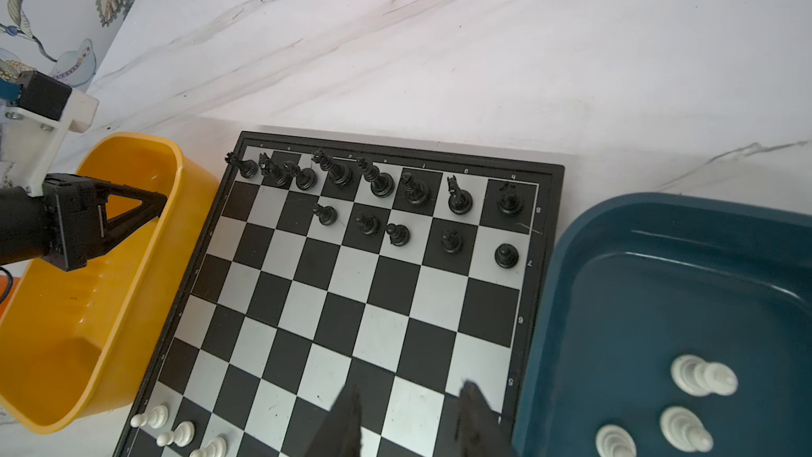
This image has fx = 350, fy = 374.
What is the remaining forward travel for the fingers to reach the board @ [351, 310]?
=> approximately 144 mm
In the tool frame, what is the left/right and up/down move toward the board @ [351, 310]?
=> left by 39 mm; down by 105 mm
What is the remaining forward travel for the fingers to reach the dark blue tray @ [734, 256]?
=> approximately 105 mm
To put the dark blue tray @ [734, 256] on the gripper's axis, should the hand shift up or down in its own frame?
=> down
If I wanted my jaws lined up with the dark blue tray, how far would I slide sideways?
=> right by 192 mm
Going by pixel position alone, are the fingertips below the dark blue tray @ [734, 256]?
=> yes
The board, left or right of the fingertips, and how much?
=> left by 39 mm
